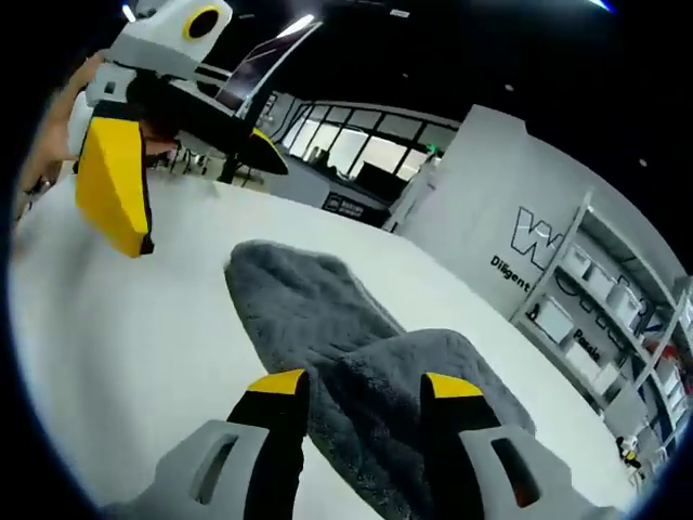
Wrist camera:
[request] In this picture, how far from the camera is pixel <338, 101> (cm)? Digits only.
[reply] 436.6
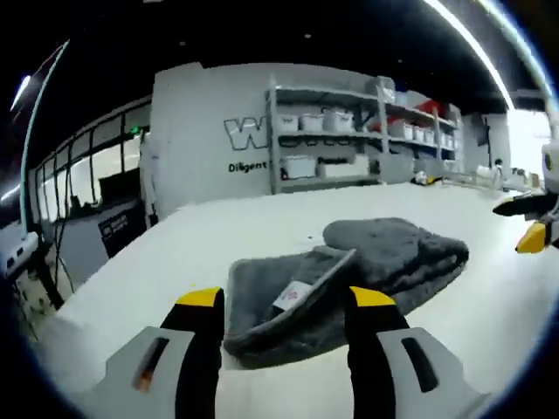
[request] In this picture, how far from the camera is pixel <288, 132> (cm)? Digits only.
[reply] 199.3
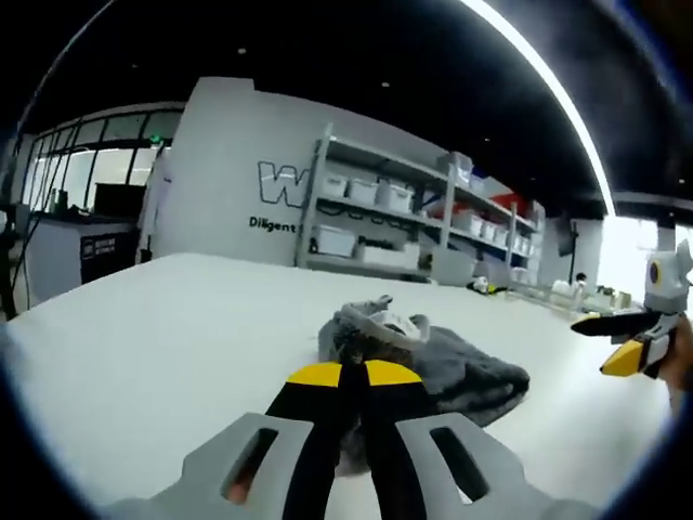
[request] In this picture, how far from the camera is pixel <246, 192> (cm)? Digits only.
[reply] 225.4
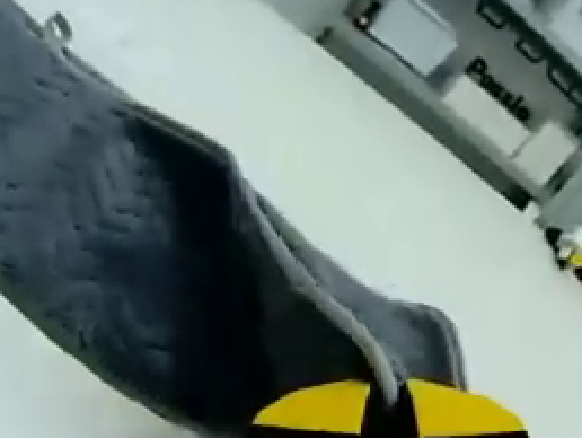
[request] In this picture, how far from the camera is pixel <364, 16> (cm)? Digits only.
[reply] 206.0
